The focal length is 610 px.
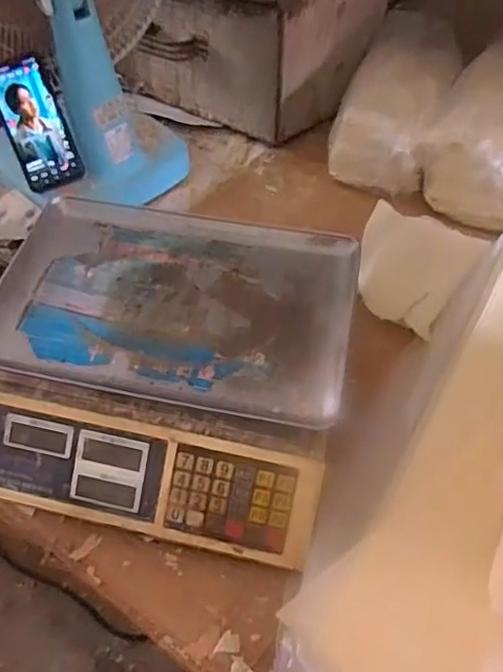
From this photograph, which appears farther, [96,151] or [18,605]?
[18,605]

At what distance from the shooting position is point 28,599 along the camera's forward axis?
946 millimetres

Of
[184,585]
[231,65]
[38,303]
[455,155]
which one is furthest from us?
[231,65]

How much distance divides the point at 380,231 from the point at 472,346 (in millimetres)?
229

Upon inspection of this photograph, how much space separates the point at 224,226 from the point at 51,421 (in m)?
0.265

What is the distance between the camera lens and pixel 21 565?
96.4 centimetres

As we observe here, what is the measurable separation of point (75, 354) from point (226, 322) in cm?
14.2

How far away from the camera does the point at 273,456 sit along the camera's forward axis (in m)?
0.516

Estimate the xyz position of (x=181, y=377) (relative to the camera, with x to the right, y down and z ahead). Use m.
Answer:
(-0.062, 0.036, 0.535)

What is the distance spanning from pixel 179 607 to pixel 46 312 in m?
0.293

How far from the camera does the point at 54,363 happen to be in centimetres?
53.7

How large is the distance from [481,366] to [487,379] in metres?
0.019

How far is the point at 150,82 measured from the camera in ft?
3.347

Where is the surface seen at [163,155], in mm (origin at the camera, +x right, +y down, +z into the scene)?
(-124, -251, 866)

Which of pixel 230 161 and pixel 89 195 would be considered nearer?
pixel 89 195

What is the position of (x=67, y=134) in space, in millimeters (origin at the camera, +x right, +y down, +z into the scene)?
(-236, -257, 791)

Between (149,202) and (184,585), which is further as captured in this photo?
(149,202)

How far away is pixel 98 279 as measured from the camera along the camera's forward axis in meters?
0.604

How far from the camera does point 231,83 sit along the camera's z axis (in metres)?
0.902

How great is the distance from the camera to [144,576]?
0.528 m

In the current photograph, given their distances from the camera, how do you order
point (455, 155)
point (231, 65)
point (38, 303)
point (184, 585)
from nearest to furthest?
point (184, 585)
point (38, 303)
point (455, 155)
point (231, 65)

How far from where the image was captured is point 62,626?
3.003ft

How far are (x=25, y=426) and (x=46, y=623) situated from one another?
0.548 meters
